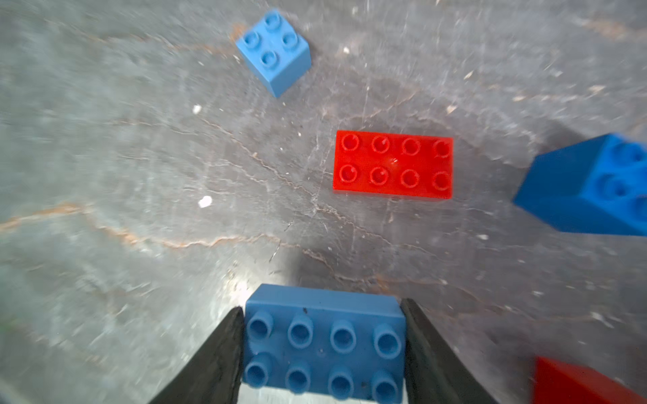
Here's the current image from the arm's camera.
Question: How far should the jaws open to grab the long red brick seen at <394, 163>?
(a) 5 cm
(b) 3 cm
Answer: b

Question: If you measured the long red brick seen at <394, 163> with a tape, what would you get along its longest side?
(a) 6 cm
(b) 14 cm
(c) 3 cm
Answer: a

Question: What's the spatial distance between the long blue eight-stud brick seen at <324, 345> and the long red brick seen at <394, 163>?
(a) 4 cm
(b) 9 cm
Answer: b

